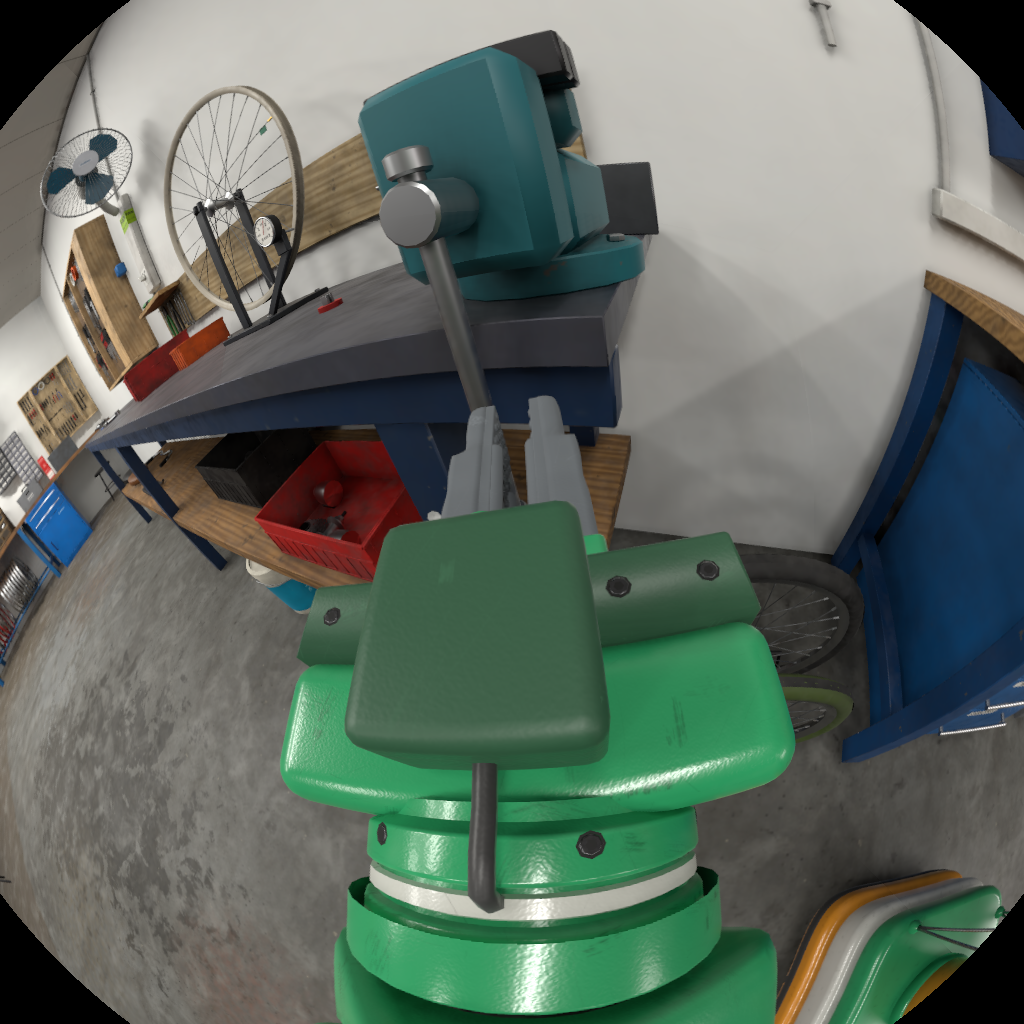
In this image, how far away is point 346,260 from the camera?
803 mm

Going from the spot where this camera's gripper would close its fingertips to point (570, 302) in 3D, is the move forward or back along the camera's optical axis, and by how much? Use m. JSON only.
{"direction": "forward", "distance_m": 0.045}

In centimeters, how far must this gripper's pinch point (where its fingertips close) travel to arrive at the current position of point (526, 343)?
7.6

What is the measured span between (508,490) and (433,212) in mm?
113

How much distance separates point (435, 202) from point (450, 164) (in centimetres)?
4.3

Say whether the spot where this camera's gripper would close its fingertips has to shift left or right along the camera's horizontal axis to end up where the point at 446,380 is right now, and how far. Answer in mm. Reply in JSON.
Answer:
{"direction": "left", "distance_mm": 48}

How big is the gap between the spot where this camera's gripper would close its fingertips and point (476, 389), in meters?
0.04

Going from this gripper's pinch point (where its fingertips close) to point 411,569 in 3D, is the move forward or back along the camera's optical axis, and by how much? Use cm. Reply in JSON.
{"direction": "back", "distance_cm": 10.2}

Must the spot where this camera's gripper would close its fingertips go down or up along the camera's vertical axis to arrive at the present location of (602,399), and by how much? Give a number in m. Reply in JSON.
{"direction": "up", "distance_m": 0.035}

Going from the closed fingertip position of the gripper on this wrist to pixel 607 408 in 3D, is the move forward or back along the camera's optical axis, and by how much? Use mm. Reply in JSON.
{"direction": "forward", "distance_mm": 72}

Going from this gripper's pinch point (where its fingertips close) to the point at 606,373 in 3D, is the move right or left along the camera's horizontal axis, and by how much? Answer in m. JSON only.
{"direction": "right", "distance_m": 0.052}

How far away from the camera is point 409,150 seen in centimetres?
9.7

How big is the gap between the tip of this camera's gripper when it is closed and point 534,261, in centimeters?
8.7

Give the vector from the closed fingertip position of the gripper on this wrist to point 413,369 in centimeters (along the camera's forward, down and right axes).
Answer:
(8.6, -6.2, -6.9)

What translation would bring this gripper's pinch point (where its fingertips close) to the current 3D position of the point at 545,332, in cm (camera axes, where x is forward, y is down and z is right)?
(3.7, -6.3, 1.5)

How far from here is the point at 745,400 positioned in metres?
0.74

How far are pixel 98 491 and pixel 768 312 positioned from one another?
21.910 feet

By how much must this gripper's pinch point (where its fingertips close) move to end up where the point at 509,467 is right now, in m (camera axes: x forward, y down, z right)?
(0.002, 0.015, -0.004)

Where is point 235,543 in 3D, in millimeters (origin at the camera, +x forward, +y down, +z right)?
(971, 97, -852)

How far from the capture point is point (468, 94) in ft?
0.31
